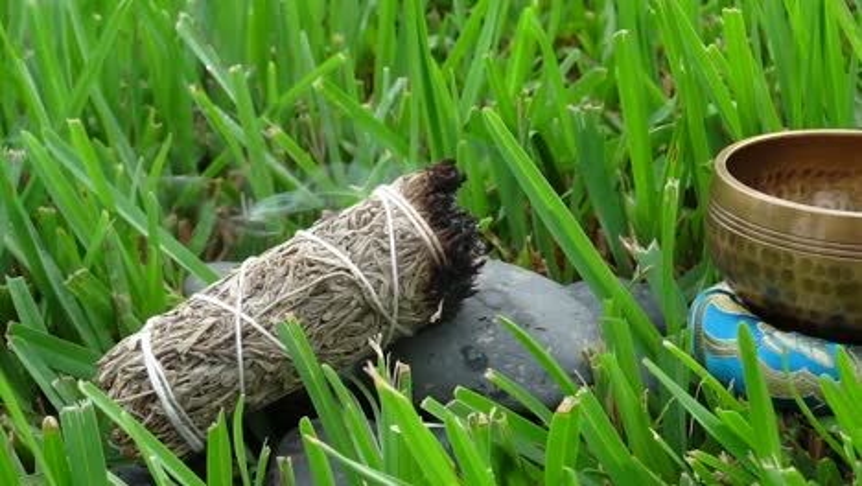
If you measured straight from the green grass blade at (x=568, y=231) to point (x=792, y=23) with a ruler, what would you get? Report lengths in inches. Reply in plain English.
Around 4.8 in, point to point.
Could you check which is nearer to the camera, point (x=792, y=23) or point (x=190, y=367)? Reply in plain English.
Pretty sure it's point (x=190, y=367).
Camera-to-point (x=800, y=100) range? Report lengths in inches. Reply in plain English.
About 27.9 in from the camera.
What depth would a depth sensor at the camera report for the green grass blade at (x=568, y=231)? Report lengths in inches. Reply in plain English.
The depth is 25.2 in.
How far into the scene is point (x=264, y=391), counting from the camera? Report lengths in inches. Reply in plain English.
24.4 in.
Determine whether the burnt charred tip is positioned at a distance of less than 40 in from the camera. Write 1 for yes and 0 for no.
1
